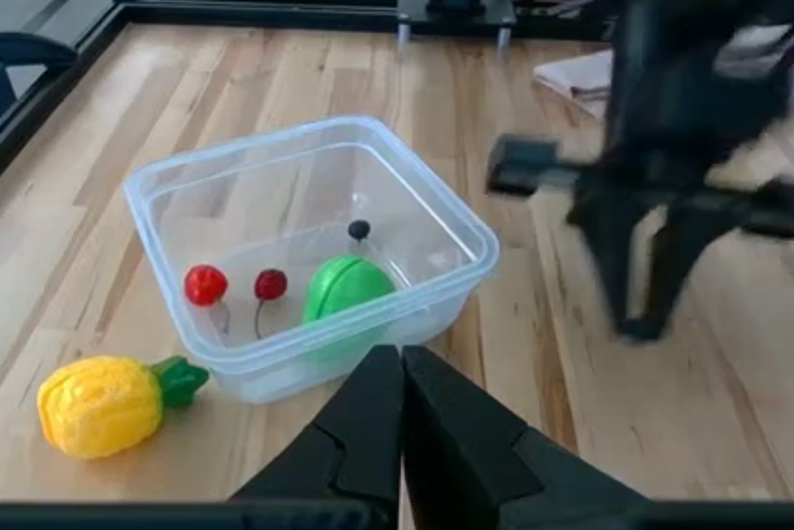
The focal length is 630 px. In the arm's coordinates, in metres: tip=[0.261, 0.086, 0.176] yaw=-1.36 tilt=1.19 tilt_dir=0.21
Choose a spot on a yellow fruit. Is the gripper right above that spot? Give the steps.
Yellow fruit: at (103, 399)
Going straight down, the gripper lands: below the image
Gap right in the image ≈ -0.128 m
Gap up in the image ≈ 0.106 m
Image right, in the arm's axes = (cos(yaw), sin(yaw)) = (cos(-1.36), sin(-1.36)) = (0.209, -0.978)
Image up, in the arm's axes = (-sin(yaw), cos(yaw)) = (0.978, 0.209)
Move = gap right × image right + gap up × image up = -0.128 × (0.209, -0.978) + 0.106 × (0.978, 0.209) = (0.077, 0.147) m
Target = tip + move = (0.261, 0.086) + (0.077, 0.147) = (0.338, 0.233) m
Distance to move = √(0.077² + 0.147²) = 0.166 m
Lined up (within 0.02 m)? 0.166 ≥ 0.02, so no
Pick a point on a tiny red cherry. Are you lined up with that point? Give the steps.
Tiny red cherry: at (205, 284)
Going straight down, the gripper lands: below the image
Gap right in the image ≈ -0.099 m
Gap up in the image ≈ 0.199 m
Image right, in the arm's axes = (cos(yaw), sin(yaw)) = (cos(-1.36), sin(-1.36)) = (0.209, -0.978)
Image up, in the arm's axes = (-sin(yaw), cos(yaw)) = (0.978, 0.209)
Move = gap right × image right + gap up × image up = -0.099 × (0.209, -0.978) + 0.199 × (0.978, 0.209) = (0.174, 0.138) m
Target = tip + move = (0.261, 0.086) + (0.174, 0.138) = (0.435, 0.224) m
Distance to move = √(0.174² + 0.138²) = 0.222 m
Lined up (within 0.02 m)? 0.222 ≥ 0.02, so no
